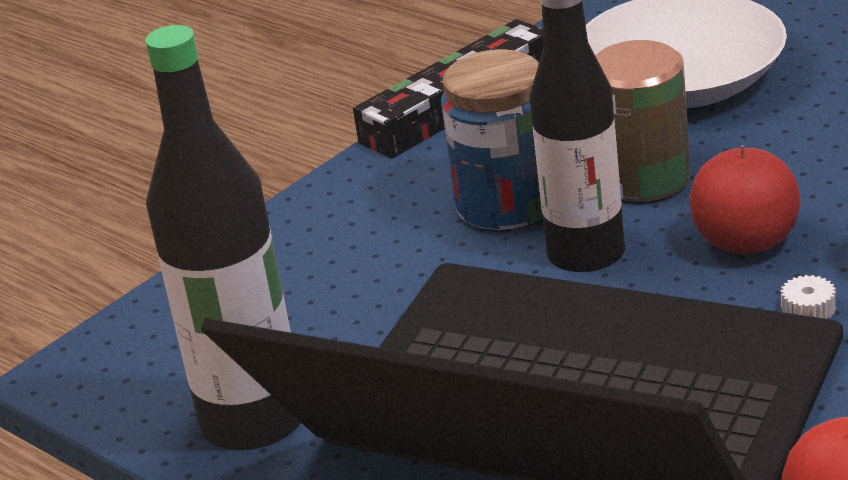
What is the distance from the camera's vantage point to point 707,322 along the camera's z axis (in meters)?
1.404

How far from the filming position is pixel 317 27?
136.58 inches

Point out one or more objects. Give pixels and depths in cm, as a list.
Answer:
- bottle (212, 250): 127.8 cm
- gear (809, 297): 140.8 cm

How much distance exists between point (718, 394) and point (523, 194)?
27.1 cm

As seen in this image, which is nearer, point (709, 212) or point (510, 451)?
point (510, 451)

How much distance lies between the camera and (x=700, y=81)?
1708mm

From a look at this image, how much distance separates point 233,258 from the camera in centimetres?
128.6

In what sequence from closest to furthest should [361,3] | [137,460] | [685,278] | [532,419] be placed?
[532,419]
[137,460]
[685,278]
[361,3]

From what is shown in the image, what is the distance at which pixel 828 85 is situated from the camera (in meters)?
1.683

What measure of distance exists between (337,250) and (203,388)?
0.817 ft

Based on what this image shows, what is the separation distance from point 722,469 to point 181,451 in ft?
1.339

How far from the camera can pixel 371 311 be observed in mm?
1488

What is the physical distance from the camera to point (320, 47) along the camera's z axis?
340.4 centimetres

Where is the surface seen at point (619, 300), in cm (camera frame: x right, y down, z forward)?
(14.1, 4.4, 144.0)

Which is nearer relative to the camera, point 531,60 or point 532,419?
point 532,419

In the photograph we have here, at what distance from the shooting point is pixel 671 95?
1.518 meters

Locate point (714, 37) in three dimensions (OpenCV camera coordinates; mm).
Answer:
(256, -178, 1751)

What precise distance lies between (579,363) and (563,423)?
0.741 feet
